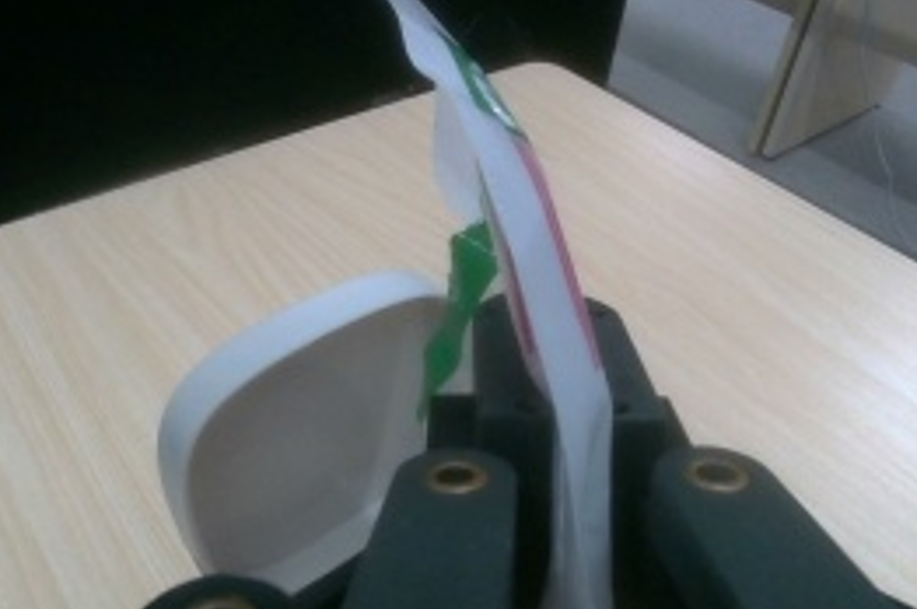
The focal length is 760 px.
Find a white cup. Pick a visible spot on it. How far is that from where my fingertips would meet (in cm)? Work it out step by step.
Where the fingertips would meet: at (528, 341), depth: about 11.2 cm
White cup: at (306, 404), depth: about 15.3 cm
Ahead = object depth - fingertip depth = 15.3 - 11.2 = 4.1 cm
Right of the fingertips: about -4.1 cm
Down from the fingertips: about 1.5 cm
Distance = sqrt(ahead^2 + right^2 + down^2) = sqrt(4.1^2 + (-4.1)^2 + 1.5^2) = 6.0 cm
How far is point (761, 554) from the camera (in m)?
0.060
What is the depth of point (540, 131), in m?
0.561
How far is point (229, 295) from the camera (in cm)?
40.6
